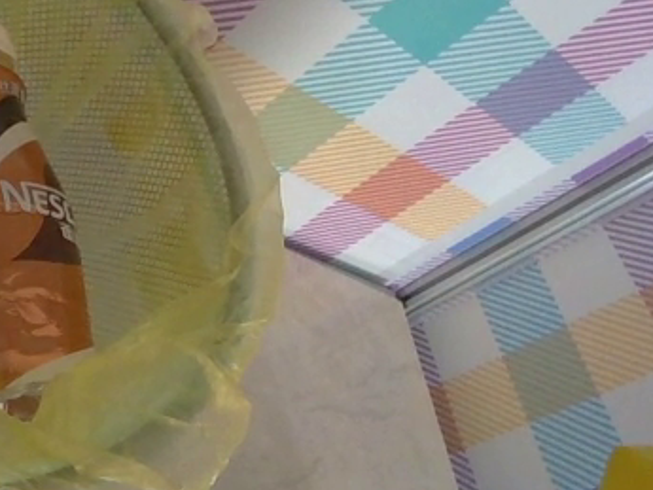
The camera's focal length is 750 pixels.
Would the brown bottle near (x=2, y=246) be on the right or left hand side of a person facing the camera head-on?

right

Turning the image 90 degrees counterclockwise, in which half would the brown bottle near (x=2, y=246) land, top or bottom?

bottom

